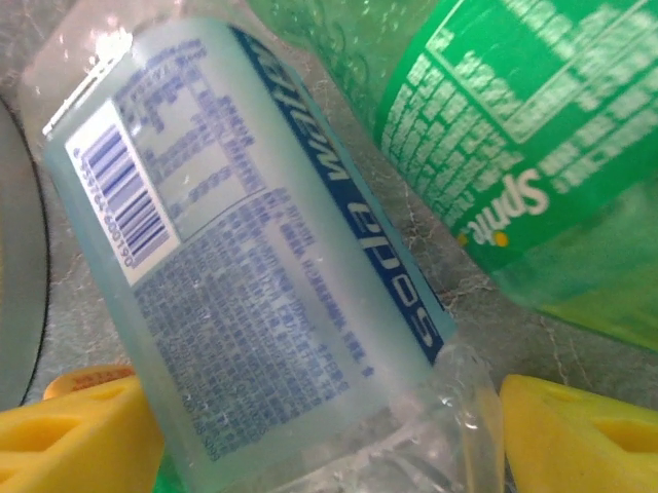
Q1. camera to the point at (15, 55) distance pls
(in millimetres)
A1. 178 mm or so.

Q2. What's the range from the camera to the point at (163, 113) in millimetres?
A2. 66 mm from the camera.

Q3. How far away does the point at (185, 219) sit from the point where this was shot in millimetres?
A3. I'd say 65 mm.

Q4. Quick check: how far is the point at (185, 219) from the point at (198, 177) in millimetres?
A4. It comes to 7 mm.

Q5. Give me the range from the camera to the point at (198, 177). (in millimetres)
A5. The depth is 64 mm.

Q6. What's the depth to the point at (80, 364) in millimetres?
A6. Close to 162 mm.

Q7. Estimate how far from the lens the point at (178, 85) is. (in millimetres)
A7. Roughly 65 mm from the viewpoint.

